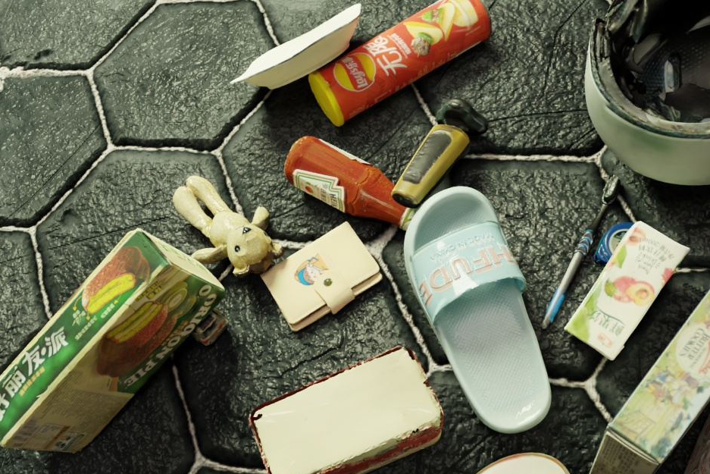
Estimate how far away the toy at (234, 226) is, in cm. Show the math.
Opposite edges: (172, 198), (283, 252)
Actual size ~ 13.9 cm
Size in pixels = sqrt((283 - 172)**2 + (252 - 198)**2) = 123 px
Focal length ~ 700 px
Distance from the camera = focal length * actual size / size in pixels = 700 * 13.9 / 123 = 79.1 cm
